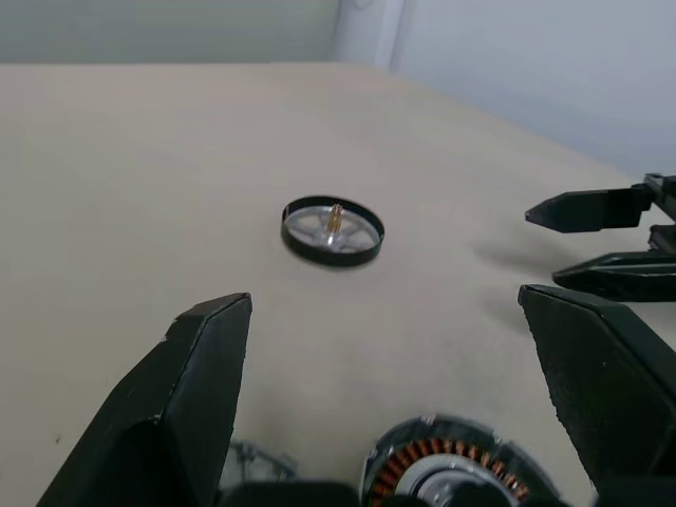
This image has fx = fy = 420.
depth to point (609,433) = 69 mm.
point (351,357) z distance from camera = 238 mm.
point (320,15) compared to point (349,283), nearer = Point (349,283).
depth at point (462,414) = 225 mm.
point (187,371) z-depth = 66 mm.
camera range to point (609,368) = 70 mm.
